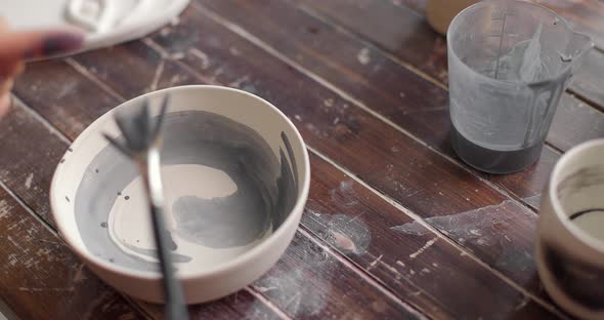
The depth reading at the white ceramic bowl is 64 centimetres.
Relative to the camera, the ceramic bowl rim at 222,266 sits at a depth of 55 centimetres.
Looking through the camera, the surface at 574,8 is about 75 centimetres away.
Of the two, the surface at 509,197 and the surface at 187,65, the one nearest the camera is the surface at 509,197.
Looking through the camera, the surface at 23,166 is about 67 centimetres away.
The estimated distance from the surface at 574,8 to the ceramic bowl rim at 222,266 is 37 centimetres.
